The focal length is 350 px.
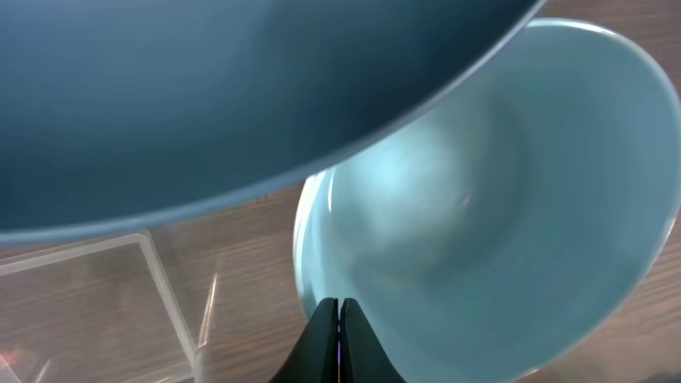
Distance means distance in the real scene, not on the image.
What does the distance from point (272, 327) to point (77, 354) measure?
0.082 metres

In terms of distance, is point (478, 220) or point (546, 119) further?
point (478, 220)

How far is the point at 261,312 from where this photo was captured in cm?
16.4

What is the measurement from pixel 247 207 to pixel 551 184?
0.131 m

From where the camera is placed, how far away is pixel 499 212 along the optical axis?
0.537ft

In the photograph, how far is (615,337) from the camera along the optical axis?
26.7cm

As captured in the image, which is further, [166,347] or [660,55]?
[660,55]

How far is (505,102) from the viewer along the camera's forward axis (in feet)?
0.475

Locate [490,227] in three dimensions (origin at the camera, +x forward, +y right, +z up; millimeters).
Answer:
(165, 71, -16)

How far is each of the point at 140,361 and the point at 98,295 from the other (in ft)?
0.127

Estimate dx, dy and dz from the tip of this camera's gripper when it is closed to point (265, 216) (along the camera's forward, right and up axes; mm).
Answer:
(52, -31, 24)

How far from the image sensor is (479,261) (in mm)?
162

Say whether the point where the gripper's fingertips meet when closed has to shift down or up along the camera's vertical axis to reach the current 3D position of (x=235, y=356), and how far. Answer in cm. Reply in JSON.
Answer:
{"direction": "down", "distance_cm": 4.7}

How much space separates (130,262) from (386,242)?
0.109 m

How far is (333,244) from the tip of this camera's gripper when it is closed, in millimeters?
57

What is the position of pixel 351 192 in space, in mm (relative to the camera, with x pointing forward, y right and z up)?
(152, 5, 0)

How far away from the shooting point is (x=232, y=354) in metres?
0.167

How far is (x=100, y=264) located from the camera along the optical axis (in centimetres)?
13.5

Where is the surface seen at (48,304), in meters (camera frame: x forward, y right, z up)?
(0.134, -0.115, -0.044)

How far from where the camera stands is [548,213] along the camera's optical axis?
0.151 metres

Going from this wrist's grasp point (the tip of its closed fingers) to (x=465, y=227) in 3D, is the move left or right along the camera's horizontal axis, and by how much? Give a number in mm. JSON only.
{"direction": "right", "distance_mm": 62}

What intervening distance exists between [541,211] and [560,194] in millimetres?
11

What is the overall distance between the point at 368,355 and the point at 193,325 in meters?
0.121

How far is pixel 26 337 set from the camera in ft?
0.446

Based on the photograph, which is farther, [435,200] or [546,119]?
[435,200]
